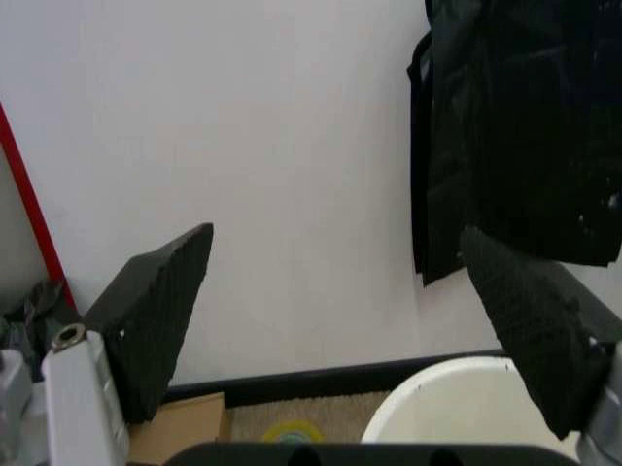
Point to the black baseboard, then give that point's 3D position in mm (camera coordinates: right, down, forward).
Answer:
(340, 377), at (58, 213, 633)

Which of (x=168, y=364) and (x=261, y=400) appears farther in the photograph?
(x=261, y=400)

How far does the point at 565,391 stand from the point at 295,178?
0.46 m

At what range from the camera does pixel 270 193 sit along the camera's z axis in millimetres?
523

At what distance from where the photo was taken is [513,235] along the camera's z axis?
0.52 m

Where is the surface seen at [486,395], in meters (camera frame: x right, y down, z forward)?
(0.168, 0.116, 0.303)

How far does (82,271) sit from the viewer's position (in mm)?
566

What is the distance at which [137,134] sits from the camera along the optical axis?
19.40 inches

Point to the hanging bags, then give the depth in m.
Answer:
(515, 126), 0.453 m

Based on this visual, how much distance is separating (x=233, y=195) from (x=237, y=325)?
0.20m

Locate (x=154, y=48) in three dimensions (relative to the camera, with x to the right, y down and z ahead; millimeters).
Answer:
(-231, -207, 455)

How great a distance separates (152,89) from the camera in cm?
47.3

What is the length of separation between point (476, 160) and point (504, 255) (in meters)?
0.43

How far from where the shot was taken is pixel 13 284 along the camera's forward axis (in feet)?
2.63

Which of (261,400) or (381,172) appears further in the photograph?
(261,400)

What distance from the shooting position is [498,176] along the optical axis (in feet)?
1.58

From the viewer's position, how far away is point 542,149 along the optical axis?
18.15 inches

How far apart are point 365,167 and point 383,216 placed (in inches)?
2.82

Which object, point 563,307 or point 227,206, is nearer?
point 563,307
